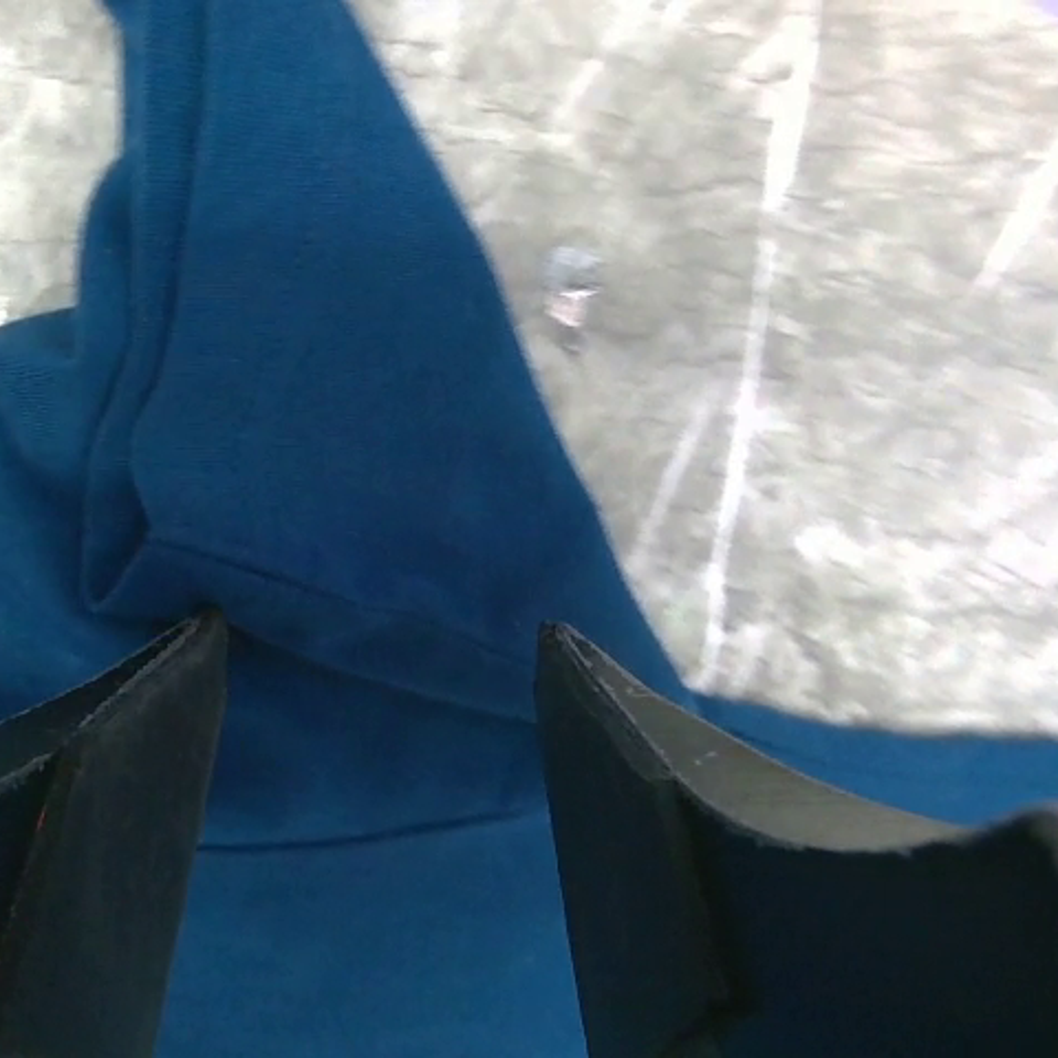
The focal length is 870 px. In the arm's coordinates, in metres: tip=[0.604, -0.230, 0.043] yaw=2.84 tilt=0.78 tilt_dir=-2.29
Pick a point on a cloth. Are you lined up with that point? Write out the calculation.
Cloth: at (276, 419)
Where the gripper would land, going straight down: (363, 623)
Gap right in the picture ≈ -0.014 m
Gap up in the picture ≈ 0.036 m
Picture right, in the arm's axes = (cos(yaw), sin(yaw)) = (cos(2.84), sin(2.84)) = (-0.955, 0.297)
Picture up, in the arm's axes = (-sin(yaw), cos(yaw)) = (-0.297, -0.955)
Move = gap right * picture right + gap up * picture up = -0.014 * (-0.955, 0.297) + 0.036 * (-0.297, -0.955) = (0.003, -0.039) m
New position = tip + move = (0.604, -0.230) + (0.003, -0.039) = (0.607, -0.269) m
Length of the move = sqrt(0.003^2 + (-0.039)^2) = 0.039 m
Lined up (within 0.02 m)? 0.039 >= 0.02, so no
